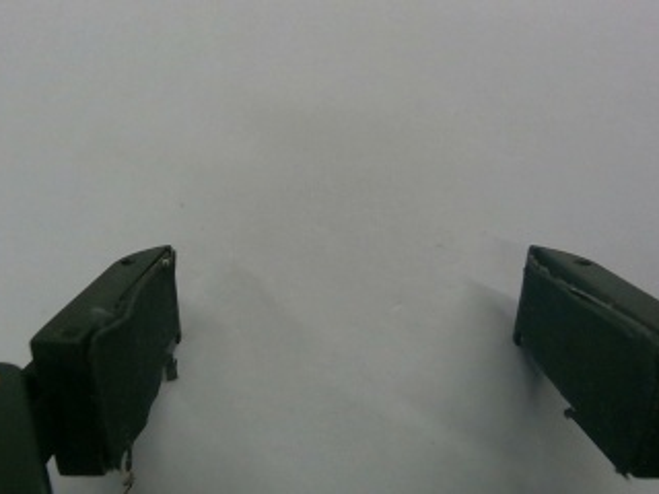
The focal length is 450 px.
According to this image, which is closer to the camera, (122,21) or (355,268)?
(355,268)

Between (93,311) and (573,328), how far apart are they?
0.248ft

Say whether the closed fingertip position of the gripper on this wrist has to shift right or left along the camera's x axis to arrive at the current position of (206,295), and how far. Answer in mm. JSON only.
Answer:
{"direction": "left", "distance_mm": 34}

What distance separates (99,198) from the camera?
120 millimetres

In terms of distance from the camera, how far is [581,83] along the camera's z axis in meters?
0.151

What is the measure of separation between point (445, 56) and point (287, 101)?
0.192ft

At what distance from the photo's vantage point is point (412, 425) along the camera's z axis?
0.320 feet

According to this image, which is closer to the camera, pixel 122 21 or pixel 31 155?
pixel 31 155

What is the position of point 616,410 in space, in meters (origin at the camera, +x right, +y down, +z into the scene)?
(0.042, 0.024, 0.067)

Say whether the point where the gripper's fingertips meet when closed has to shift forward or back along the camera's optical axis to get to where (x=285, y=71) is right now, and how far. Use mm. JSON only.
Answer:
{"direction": "forward", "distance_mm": 35}

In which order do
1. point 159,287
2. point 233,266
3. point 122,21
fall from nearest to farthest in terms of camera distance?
point 159,287 → point 233,266 → point 122,21

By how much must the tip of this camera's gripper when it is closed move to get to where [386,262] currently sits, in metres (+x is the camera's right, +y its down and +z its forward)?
(0.010, -0.002, 0.003)

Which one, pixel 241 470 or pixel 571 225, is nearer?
pixel 241 470

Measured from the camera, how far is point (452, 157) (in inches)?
5.22

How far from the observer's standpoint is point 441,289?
0.113 metres

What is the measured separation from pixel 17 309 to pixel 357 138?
0.331 ft

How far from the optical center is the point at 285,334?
105 mm

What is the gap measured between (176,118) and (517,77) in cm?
11.2

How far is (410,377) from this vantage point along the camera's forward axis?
0.102 m

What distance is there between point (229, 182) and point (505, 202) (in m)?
0.077

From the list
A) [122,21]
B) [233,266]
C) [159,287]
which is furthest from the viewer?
[122,21]

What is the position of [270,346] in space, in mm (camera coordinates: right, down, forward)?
(-14, 23, 104)

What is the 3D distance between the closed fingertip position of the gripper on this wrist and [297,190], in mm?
28

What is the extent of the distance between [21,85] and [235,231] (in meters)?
0.091

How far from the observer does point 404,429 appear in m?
0.097

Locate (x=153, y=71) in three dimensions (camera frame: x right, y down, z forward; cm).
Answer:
(-5.8, -5.8, 14.5)

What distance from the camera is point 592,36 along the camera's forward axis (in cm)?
16.4
